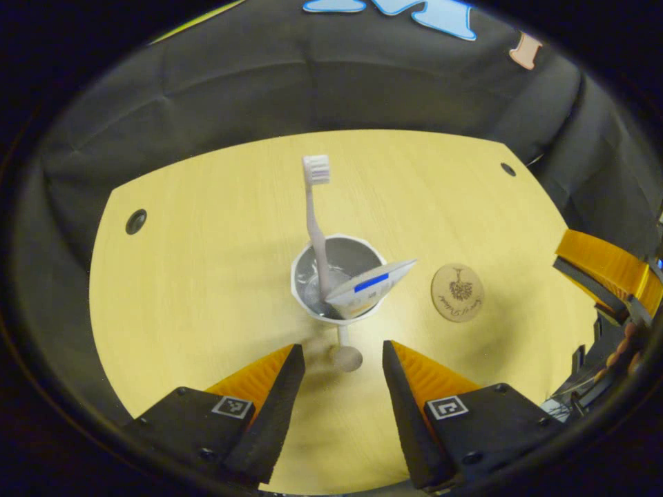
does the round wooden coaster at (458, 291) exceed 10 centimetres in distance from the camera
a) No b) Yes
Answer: b)
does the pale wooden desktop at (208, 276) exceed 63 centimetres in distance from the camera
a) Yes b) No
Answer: b)
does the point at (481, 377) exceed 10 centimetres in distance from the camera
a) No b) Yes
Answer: b)
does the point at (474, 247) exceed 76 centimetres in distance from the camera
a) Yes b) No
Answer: b)
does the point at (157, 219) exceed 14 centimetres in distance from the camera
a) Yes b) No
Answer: a)
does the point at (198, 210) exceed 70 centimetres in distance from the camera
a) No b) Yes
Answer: a)
